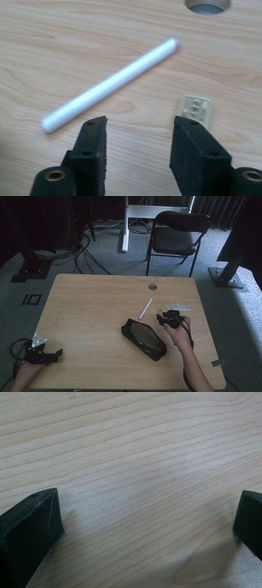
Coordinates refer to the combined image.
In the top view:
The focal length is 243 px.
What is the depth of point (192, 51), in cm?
22.8
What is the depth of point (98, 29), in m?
0.262
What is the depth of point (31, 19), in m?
0.287
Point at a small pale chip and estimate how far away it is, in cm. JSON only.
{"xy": [196, 108], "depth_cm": 17.8}
